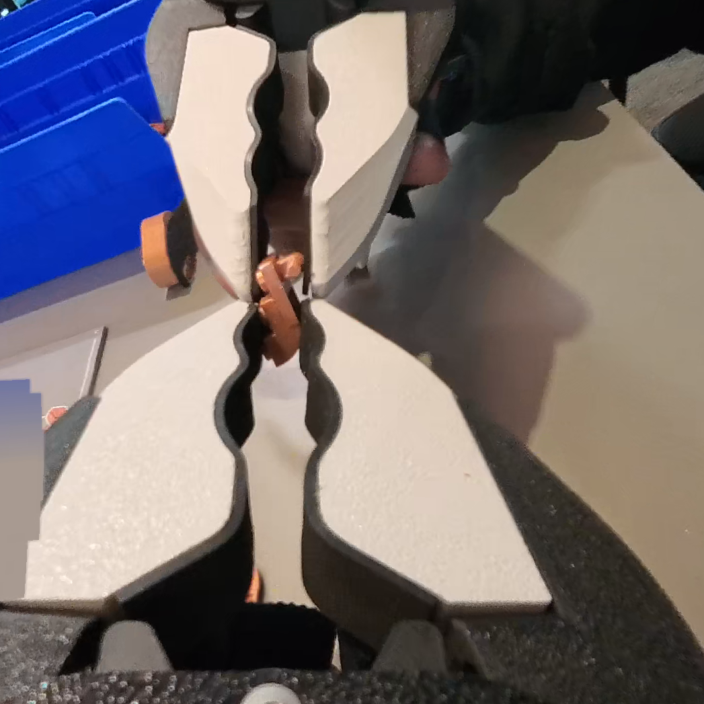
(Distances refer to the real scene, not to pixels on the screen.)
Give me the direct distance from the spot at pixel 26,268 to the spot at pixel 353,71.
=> 32.9 cm
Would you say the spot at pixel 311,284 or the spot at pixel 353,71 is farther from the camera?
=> the spot at pixel 353,71
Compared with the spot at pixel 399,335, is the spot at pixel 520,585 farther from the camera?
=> no
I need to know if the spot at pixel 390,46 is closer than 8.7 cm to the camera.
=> no
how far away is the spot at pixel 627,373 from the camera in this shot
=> 22.1 cm
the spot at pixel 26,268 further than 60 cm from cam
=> no
